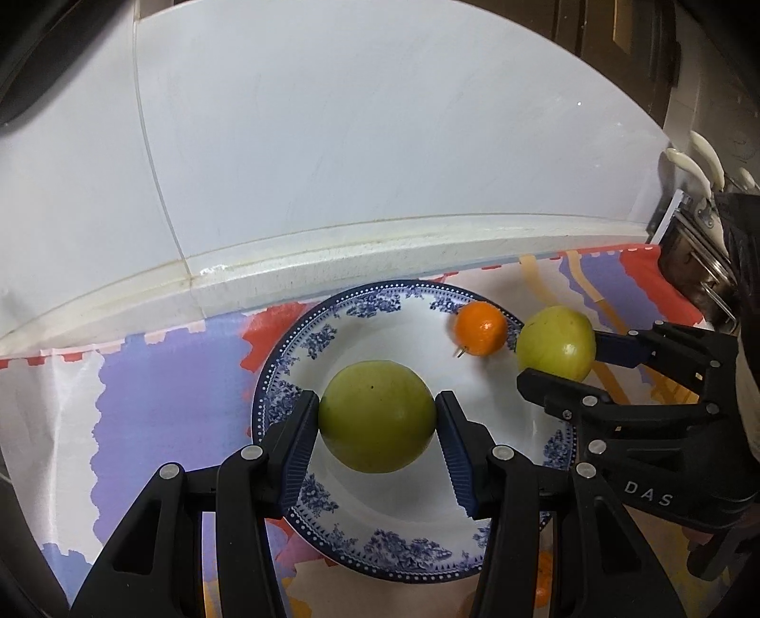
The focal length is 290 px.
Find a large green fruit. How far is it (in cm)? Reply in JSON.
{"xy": [375, 406], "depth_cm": 9.9}
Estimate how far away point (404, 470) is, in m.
0.157
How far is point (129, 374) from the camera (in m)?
0.175
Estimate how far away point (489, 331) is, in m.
0.191
